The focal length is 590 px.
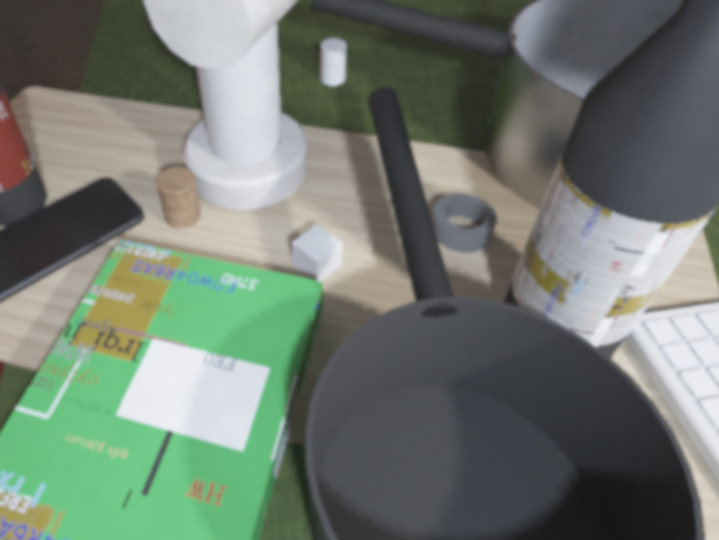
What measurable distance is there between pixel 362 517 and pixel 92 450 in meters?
0.160

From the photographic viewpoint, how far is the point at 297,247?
452 mm

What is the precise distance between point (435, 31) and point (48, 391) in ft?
1.314

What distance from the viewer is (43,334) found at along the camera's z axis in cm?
41.5

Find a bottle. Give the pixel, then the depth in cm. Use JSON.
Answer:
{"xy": [674, 113], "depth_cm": 27.8}

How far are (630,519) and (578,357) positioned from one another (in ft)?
0.270

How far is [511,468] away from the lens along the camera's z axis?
0.386 m

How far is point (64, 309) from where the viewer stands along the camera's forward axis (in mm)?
430

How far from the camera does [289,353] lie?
0.387 meters

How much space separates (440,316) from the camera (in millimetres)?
355

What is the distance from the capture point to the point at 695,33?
0.264 metres

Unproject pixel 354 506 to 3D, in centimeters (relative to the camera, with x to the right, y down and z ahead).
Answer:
(-0.5, 13.5, 36.2)

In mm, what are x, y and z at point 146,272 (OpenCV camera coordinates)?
(-157, 3, 417)

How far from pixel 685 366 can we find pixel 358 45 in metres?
0.471

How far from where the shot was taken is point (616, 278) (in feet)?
1.147
